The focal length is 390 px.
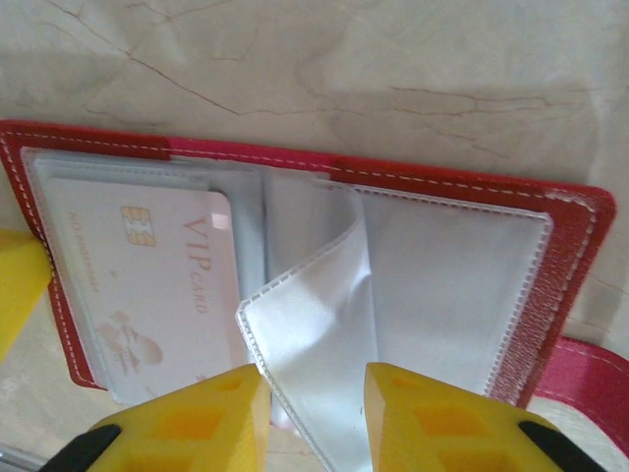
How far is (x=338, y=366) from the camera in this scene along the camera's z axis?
0.098 meters

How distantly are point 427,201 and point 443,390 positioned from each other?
4.1 centimetres

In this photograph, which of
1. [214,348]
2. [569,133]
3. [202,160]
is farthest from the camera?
[214,348]

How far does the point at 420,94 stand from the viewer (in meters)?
0.080

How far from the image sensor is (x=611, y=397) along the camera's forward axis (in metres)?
0.101

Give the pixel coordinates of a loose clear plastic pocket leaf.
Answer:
(314, 315)

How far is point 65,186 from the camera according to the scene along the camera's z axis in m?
0.106

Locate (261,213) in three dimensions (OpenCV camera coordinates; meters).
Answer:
(-0.012, -0.006, 0.096)

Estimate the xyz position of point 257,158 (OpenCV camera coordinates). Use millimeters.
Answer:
(-13, -19, 93)

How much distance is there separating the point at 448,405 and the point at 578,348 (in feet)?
0.168

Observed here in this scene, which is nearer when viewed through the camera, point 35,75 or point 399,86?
point 399,86

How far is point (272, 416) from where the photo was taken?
0.449 feet

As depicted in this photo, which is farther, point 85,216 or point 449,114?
point 85,216

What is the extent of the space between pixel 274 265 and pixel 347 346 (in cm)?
2.8

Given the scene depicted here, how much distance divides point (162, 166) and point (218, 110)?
2.0 centimetres

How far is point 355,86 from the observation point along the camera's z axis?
8.3 cm

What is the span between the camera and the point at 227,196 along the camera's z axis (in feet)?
0.314

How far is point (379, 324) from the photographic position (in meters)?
0.108
